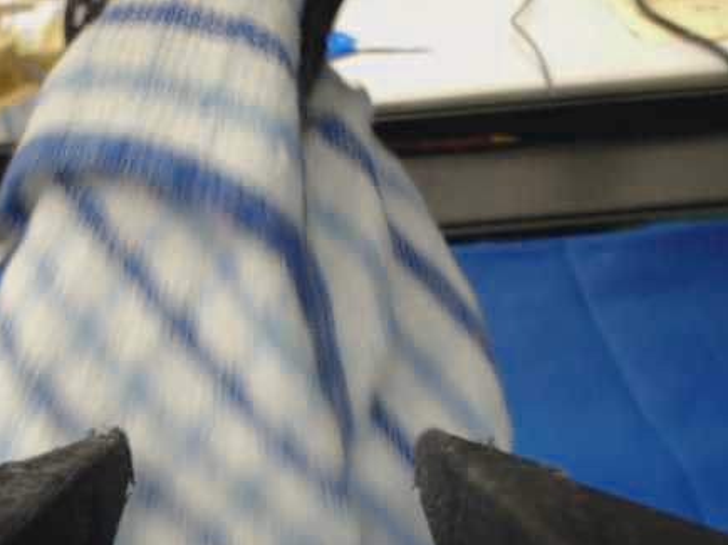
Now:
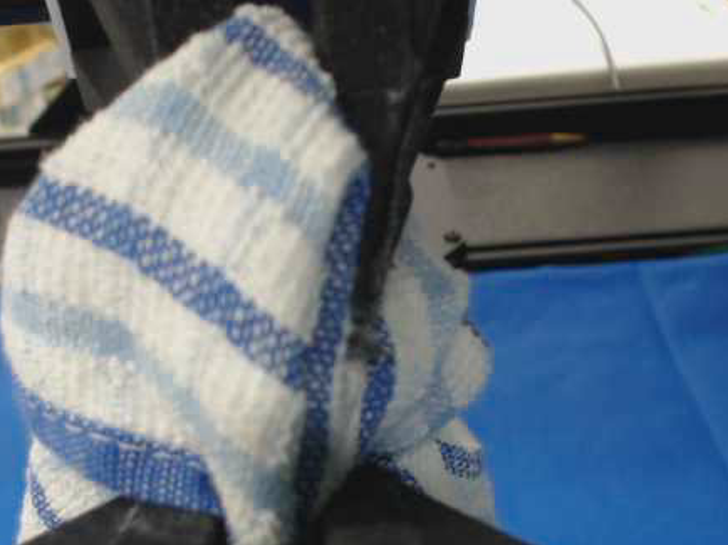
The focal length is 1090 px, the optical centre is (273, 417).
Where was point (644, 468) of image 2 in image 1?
[564, 397]
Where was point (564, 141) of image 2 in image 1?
[502, 142]
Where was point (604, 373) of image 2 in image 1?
[532, 324]
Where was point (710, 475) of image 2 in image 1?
[619, 401]
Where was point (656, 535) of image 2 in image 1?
[572, 448]
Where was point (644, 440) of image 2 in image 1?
[565, 375]
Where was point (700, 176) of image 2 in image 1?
[622, 169]
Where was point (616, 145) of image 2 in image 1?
[550, 144]
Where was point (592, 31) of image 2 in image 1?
[534, 53]
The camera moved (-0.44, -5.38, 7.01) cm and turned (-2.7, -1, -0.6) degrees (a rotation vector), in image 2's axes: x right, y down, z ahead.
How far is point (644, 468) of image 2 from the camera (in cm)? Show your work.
In image 1: (564, 397)
Lens distortion: small
Without the rotation = (564, 397) rotated by (2.7, 1, 0.6) degrees = (586, 348)
Parallax in y = 348 − 468 = -120 px
Pixels from centre = 348 − 417 = -69 px
Depth = (focal length × move down − pixels from centre × move ahead) / parallax = (1090 × (-5.38) − (-69) × 7.01) / (-120) = (-5864.2 − (-483.69)) / (-120) = -5380.51 / (-120) = 44.8 cm
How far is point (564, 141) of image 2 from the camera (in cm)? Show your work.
In image 1: (502, 142)
Lens distortion: small
Without the rotation = (502, 142) rotated by (2.7, 1, 0.6) degrees = (528, 88)
Parallax in y = 88 − 141 = -53 px
Pixels from centre = 88 − 417 = -329 px
Depth = (focal length × move down − pixels from centre × move ahead) / parallax = (1090 × (-5.38) − (-329) × 7.01) / (-53) = (-5864.2 − (-2306.29)) / (-53) = -3557.91 / (-53) = 67.1 cm
